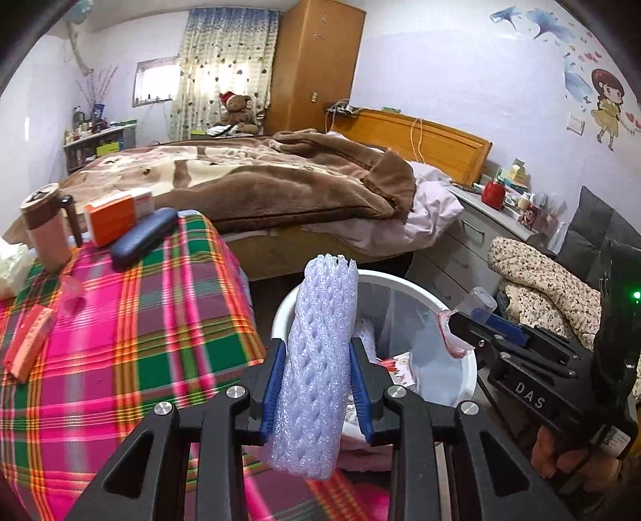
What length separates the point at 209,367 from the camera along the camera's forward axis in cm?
20.0

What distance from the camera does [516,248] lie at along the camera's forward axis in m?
0.487

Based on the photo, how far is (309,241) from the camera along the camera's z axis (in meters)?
0.724

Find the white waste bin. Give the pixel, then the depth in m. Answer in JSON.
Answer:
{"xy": [466, 374], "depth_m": 0.229}

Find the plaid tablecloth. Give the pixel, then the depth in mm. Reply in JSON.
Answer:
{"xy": [132, 329], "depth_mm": 208}

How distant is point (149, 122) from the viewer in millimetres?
1686

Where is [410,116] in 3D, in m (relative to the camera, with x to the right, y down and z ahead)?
(0.570, -1.009, 1.185)

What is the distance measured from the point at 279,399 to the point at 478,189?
1.080 meters

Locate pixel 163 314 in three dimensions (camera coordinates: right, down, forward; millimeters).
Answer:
(-170, 37, 232)

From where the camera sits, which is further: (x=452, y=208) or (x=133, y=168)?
(x=133, y=168)

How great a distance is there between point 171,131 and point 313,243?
2347mm

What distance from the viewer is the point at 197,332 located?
0.741 feet

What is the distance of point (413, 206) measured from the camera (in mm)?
794

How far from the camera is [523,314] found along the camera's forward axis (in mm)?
389

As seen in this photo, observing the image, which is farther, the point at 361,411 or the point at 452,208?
the point at 452,208

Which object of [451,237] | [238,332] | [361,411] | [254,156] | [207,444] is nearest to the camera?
[207,444]

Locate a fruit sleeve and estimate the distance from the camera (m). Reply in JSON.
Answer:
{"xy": [321, 360], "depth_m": 0.096}

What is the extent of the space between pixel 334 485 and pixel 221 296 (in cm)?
22.7

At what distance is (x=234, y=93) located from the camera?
6.203ft

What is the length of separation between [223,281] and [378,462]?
0.881 feet
